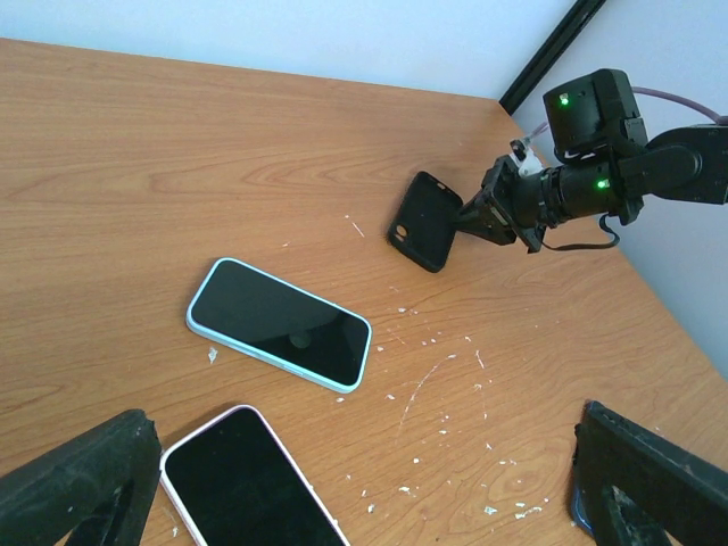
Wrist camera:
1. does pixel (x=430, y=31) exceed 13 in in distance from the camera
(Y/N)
Y
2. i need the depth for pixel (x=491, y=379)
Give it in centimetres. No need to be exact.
~45 cm
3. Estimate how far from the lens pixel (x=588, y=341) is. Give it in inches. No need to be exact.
~22 in
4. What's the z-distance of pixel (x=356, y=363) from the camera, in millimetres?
~380 mm
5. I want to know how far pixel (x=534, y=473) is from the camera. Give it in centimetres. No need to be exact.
~41 cm
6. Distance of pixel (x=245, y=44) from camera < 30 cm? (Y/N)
N
